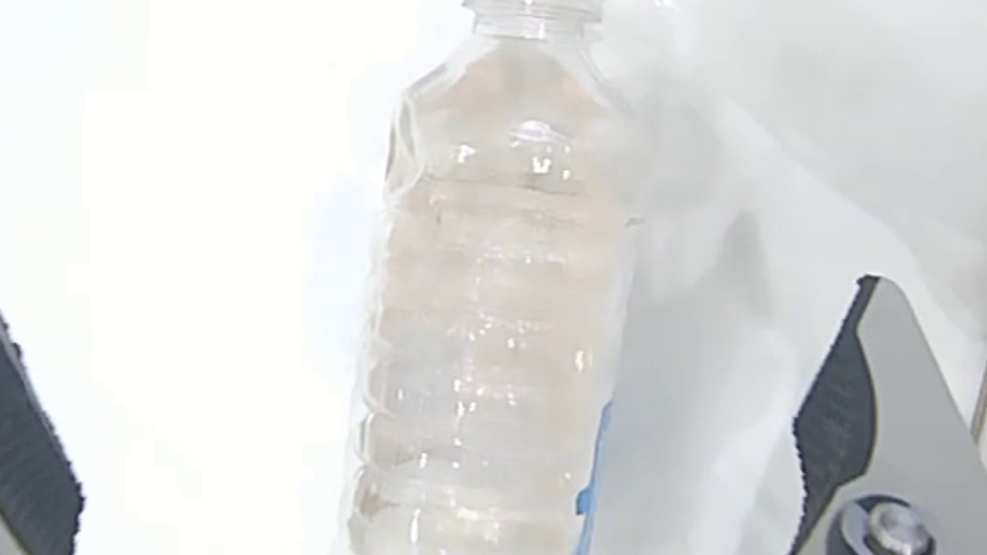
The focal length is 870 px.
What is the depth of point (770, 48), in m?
0.228
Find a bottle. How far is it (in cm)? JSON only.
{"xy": [512, 153], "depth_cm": 18.0}
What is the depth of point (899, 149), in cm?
23.0
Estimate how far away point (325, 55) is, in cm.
23.7
